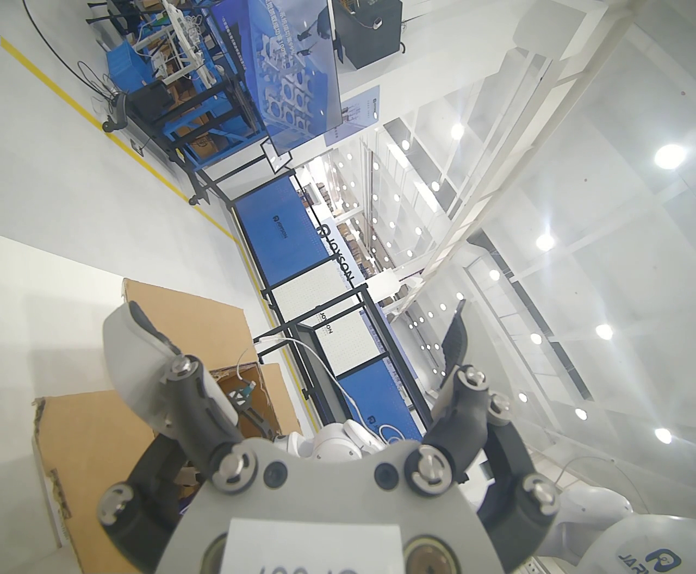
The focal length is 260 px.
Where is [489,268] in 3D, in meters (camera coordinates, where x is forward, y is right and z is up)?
(5.508, 3.358, 0.491)

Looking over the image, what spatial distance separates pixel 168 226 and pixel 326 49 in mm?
1931

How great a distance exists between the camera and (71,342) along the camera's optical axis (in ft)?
1.146

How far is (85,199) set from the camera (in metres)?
1.307

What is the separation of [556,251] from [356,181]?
155.94 inches

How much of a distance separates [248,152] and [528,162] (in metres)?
4.793

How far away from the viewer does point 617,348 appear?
3951mm

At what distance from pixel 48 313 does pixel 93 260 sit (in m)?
1.175

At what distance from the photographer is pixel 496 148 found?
4389 mm

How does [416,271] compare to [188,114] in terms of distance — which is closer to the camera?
[188,114]

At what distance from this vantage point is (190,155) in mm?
2850

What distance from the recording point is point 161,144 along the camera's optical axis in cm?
234.4

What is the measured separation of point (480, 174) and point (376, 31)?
298.4cm

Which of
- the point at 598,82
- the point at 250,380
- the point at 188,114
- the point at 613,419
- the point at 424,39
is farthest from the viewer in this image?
the point at 613,419

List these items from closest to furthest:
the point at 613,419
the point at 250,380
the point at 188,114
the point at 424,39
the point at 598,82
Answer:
the point at 250,380
the point at 188,114
the point at 424,39
the point at 598,82
the point at 613,419

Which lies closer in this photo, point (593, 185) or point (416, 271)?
point (593, 185)

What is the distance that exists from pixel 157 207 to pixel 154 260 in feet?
1.866

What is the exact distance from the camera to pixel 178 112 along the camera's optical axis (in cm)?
218.8

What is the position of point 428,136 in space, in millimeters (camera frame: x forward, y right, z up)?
(4767, 1797, 2900)

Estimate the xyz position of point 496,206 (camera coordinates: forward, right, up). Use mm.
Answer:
(5052, 3243, 1684)

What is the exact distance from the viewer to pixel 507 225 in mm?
5052

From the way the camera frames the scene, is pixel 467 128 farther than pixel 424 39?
Yes

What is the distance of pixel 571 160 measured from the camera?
3990 millimetres
